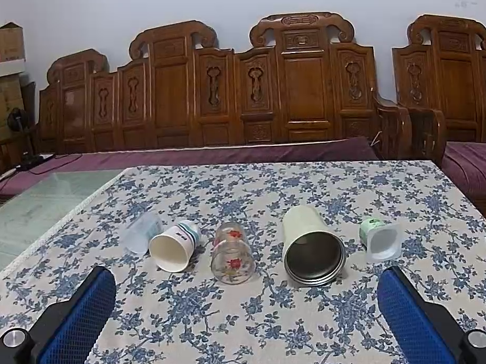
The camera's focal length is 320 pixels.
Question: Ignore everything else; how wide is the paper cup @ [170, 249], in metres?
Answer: Approximately 0.065 m

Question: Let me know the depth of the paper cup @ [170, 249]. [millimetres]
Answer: Approximately 509 mm

